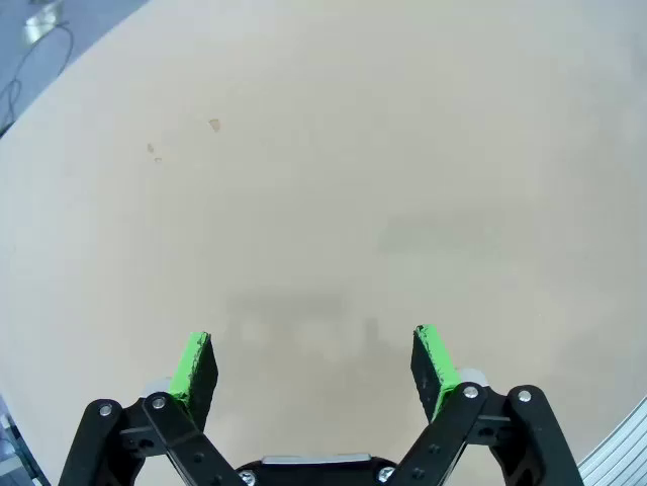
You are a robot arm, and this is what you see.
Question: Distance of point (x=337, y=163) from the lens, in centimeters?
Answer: about 25.6cm

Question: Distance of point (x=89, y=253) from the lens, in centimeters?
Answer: about 27.1cm

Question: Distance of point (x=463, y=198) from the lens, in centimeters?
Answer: about 24.5cm

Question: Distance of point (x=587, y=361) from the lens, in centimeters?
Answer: about 22.6cm

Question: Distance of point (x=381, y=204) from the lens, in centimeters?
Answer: about 25.1cm

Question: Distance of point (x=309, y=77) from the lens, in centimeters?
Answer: about 26.4cm

